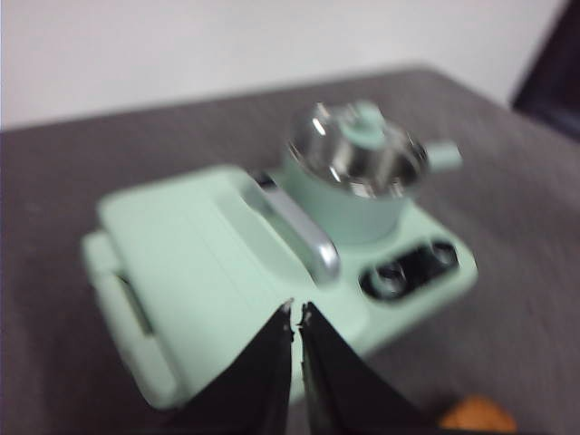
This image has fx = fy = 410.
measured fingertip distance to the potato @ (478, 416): 30.3 cm
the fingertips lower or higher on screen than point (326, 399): higher
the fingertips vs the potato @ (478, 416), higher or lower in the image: higher
